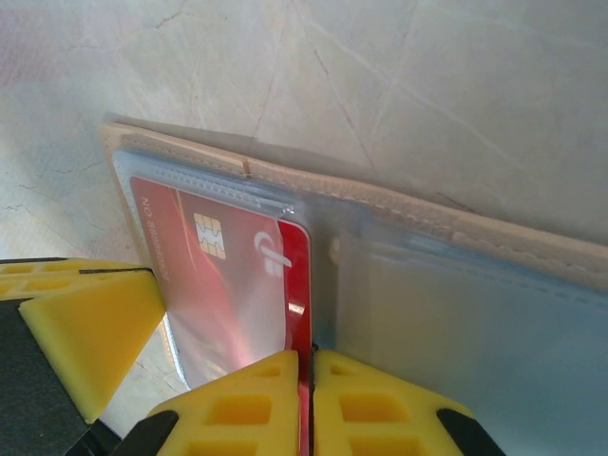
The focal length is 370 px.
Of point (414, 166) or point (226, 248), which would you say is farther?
point (226, 248)

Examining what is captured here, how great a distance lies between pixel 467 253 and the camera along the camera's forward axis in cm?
6.3

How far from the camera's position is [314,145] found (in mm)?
71

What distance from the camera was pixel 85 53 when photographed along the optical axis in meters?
0.100

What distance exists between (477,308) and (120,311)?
0.300 feet

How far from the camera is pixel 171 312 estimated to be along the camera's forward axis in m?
0.121

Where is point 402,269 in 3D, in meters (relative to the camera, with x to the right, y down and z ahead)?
(0.020, 0.008, 0.071)

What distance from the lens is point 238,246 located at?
0.290ft

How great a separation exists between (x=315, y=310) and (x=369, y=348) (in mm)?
15

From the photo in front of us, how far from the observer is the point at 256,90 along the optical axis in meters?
0.073

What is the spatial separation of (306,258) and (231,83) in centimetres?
3.9

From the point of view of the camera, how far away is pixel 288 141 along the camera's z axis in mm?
75

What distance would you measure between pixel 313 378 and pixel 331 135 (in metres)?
0.047

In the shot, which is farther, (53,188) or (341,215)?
(53,188)

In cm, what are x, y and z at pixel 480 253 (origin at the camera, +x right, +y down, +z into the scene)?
(3.0, 0.4, 6.2)

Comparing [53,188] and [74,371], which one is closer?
[74,371]

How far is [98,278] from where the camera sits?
106 millimetres

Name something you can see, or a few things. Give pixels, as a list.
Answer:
- clear sleeve [218,185]
